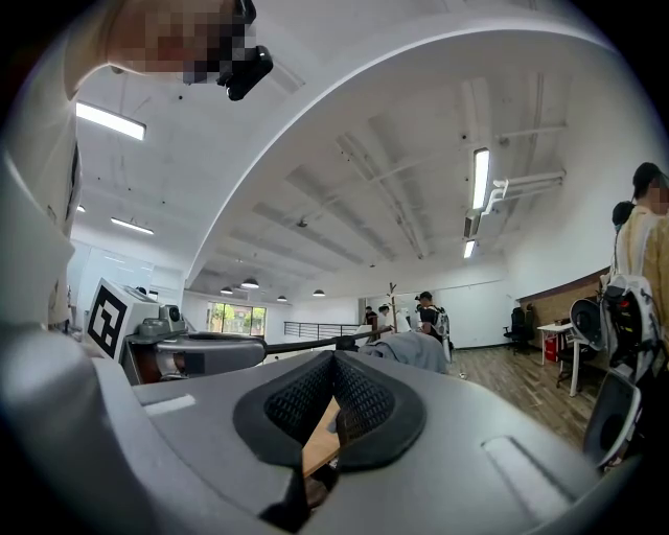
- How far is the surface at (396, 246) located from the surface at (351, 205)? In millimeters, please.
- 2677 mm
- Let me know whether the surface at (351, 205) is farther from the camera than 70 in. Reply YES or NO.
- YES
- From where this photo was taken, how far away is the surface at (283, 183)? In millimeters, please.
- 2673 mm
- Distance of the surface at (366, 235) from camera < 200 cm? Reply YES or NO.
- NO
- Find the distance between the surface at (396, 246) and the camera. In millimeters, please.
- 5247 mm
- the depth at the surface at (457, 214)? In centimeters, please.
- 306.4 cm
